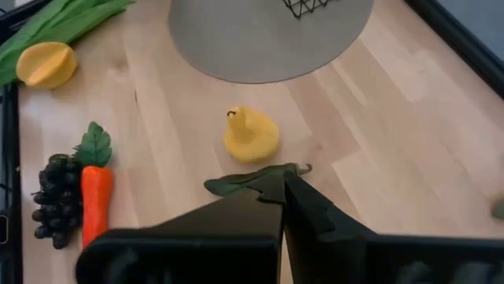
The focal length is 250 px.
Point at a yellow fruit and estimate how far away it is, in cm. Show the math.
Position in the image: (46, 66)
Opposite edges: (46, 42), (46, 88)
Apparent size = 88 - 42 = 46 px
True size ≈ 8.1 cm
Distance from the camera = focal length × true size / apparent size = 250 × 8.1 / 46 = 44.0 cm
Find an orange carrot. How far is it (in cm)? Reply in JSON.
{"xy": [97, 178], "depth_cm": 36.0}
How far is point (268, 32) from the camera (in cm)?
44.5
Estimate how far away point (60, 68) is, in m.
0.450
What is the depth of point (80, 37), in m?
0.530
